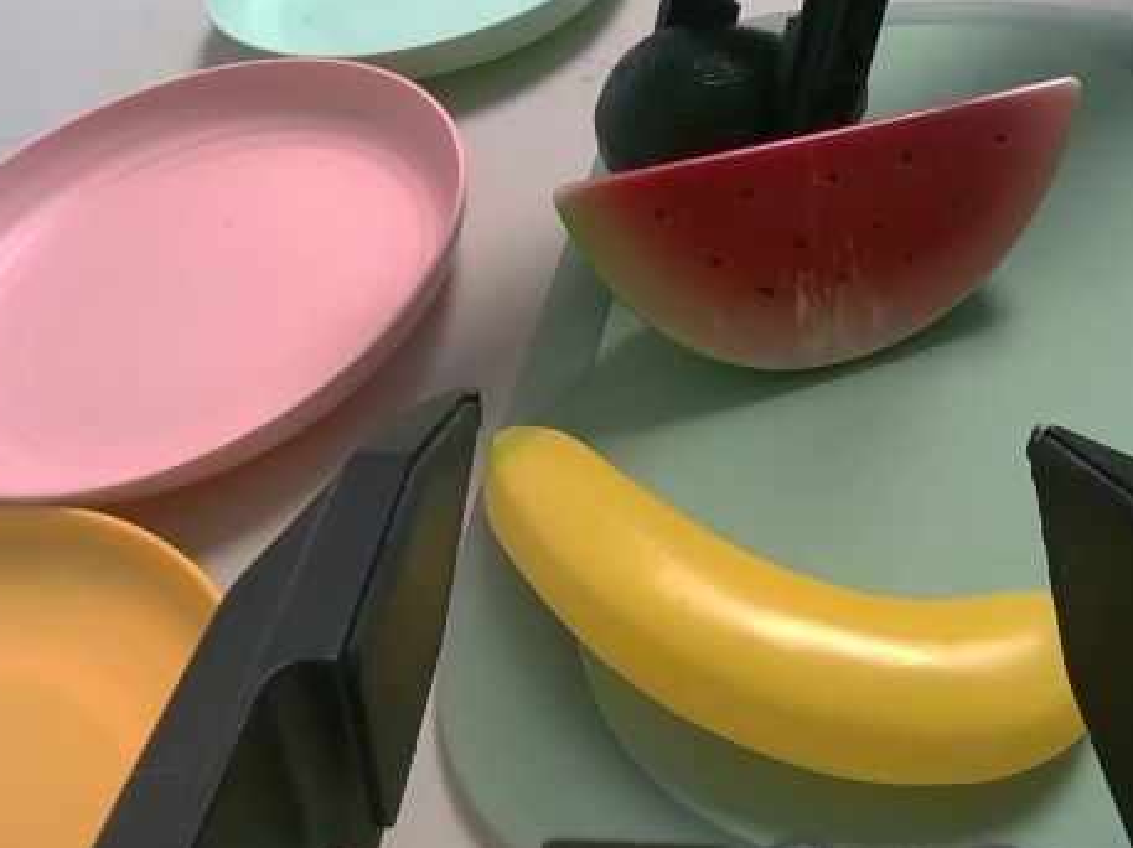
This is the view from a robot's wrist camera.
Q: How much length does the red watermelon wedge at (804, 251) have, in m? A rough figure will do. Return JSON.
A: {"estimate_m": 0.11}
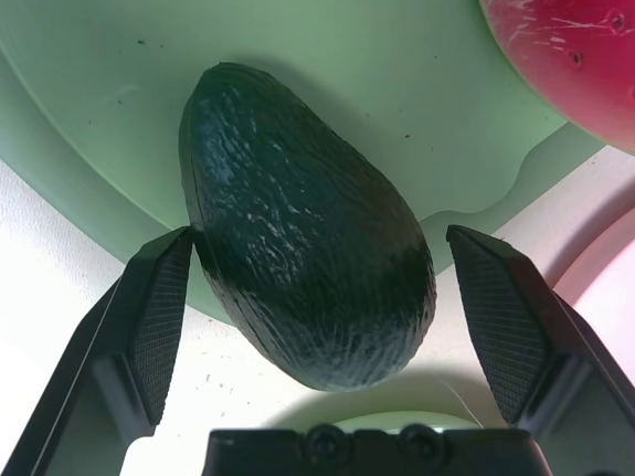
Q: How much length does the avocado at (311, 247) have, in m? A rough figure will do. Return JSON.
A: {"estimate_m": 0.09}
